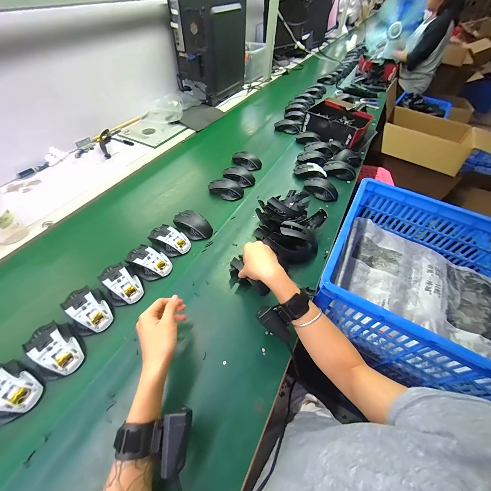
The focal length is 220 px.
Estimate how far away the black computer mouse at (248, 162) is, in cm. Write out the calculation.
Endpoints: (232, 155), (261, 167)
Real size: about 11.8 cm
Size in pixels = sqrt((261 - 232)^2 + (167 - 155)^2) = 31 px
Depth = focal length * real size / size in pixels = 220 * 11.8 / 31 = 83.7 cm
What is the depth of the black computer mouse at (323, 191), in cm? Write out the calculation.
Endpoints: (308, 178), (336, 200)
Real size: about 11.9 cm
Size in pixels = sqrt((336 - 308)^2 + (200 - 178)^2) = 36 px
Depth = focal length * real size / size in pixels = 220 * 11.9 / 36 = 72.7 cm
